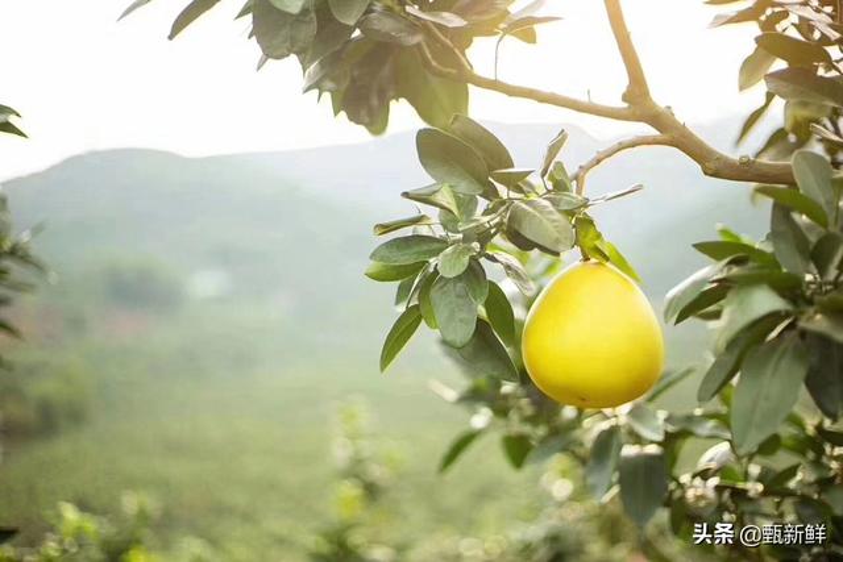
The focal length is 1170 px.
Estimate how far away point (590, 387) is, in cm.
134.1
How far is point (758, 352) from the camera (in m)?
1.24
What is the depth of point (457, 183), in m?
1.34
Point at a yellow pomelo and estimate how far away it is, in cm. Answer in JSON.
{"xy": [593, 338], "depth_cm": 133.7}
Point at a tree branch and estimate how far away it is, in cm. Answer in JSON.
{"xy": [509, 87], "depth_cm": 144.2}
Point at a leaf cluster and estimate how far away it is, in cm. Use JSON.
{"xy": [480, 244], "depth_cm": 134.0}
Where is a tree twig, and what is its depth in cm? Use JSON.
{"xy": [615, 150], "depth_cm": 135.5}
